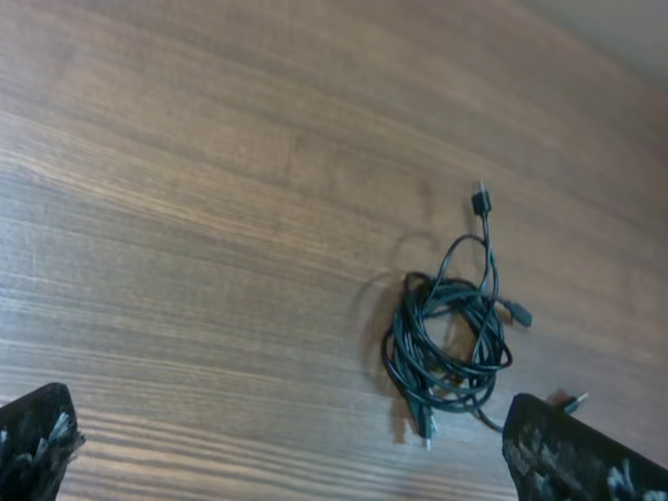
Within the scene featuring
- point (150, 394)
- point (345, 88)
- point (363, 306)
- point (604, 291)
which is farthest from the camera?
point (604, 291)

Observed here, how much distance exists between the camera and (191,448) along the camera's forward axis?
0.831 ft

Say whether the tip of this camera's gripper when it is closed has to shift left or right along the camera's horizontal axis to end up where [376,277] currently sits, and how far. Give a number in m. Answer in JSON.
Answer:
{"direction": "right", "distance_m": 0.040}

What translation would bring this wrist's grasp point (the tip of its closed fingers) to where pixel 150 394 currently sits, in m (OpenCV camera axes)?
(-0.096, 0.049, 0.156)

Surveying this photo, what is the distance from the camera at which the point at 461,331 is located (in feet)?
1.208

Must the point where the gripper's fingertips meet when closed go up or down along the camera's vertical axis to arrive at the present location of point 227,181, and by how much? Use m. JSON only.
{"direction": "up", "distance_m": 0.082}

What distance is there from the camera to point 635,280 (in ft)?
1.617

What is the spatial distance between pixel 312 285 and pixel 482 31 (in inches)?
14.09

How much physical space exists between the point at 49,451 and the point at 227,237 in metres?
0.222

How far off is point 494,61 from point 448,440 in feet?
1.248

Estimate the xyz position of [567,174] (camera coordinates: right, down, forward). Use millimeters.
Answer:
(242, -79, 491)

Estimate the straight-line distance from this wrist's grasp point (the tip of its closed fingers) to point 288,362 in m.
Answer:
0.205

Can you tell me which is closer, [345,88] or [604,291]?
[345,88]

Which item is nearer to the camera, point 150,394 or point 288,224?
point 150,394

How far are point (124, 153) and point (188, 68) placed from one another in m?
0.085

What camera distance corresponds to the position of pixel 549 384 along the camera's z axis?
0.396 metres

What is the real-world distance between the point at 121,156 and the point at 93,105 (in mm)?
39

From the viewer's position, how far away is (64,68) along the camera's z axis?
27.7cm

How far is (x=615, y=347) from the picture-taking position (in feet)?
1.474

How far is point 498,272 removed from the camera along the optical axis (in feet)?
1.331

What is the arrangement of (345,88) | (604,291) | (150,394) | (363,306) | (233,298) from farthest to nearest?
(604,291)
(345,88)
(363,306)
(233,298)
(150,394)

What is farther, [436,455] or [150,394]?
[436,455]

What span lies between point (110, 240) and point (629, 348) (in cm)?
47.4

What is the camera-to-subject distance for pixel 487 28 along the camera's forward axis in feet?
1.644

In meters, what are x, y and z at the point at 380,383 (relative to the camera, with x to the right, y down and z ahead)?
(0.032, 0.094, 0.322)

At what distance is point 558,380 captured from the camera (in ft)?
1.321

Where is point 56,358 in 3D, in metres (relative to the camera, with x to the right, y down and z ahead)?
(-0.152, 0.059, 0.233)
